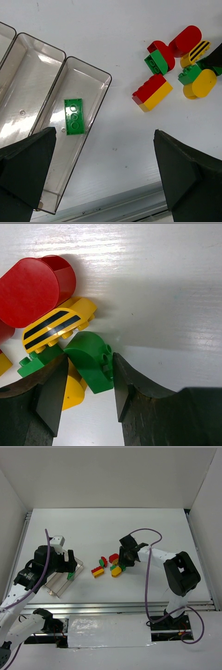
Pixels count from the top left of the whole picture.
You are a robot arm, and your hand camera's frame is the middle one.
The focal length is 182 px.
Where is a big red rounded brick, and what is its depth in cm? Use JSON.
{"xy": [28, 291], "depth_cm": 12.6}
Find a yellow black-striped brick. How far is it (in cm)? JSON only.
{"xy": [56, 325], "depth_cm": 13.3}
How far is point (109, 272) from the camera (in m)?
0.137
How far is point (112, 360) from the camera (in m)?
0.149
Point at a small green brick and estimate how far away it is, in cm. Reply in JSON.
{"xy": [33, 362], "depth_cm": 15.7}
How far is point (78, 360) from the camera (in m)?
0.143
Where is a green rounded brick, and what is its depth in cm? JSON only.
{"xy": [90, 360], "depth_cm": 14.0}
